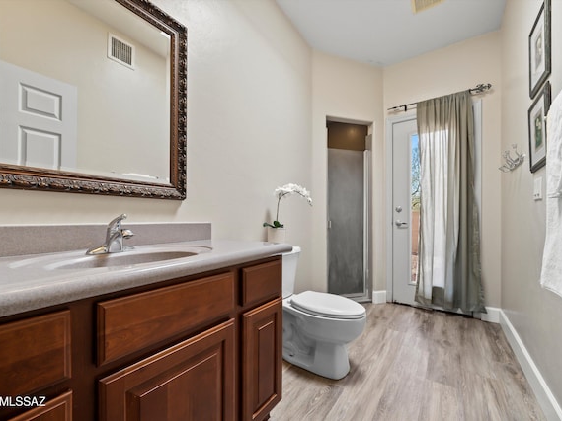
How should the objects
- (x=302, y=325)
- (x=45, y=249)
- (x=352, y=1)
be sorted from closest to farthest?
(x=45, y=249) < (x=302, y=325) < (x=352, y=1)

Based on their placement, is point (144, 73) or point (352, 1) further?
point (352, 1)

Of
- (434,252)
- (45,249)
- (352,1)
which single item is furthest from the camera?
(434,252)

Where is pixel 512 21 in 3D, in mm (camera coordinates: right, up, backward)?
(1738, 1427, -2206)

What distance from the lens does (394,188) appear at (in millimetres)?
3177

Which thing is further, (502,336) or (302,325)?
(502,336)

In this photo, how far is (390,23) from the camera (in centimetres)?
255

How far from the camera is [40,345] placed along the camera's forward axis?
52 cm

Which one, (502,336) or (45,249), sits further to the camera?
(502,336)

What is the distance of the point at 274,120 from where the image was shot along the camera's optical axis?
2.25 meters

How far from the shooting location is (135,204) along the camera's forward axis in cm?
125

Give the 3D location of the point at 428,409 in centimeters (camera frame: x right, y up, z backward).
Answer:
(74, -101, -147)

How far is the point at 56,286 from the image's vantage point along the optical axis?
53 centimetres

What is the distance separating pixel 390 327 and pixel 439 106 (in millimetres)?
2162

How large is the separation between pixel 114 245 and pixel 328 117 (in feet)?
8.46

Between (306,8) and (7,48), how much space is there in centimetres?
220

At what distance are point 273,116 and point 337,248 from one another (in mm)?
1745

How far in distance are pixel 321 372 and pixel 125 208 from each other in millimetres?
1465

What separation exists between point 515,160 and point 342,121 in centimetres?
159

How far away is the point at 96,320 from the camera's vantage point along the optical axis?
61 centimetres

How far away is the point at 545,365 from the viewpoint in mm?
1471

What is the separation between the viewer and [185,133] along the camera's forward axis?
4.69 feet

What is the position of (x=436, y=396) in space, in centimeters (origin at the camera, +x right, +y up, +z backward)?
(84, -101, -157)
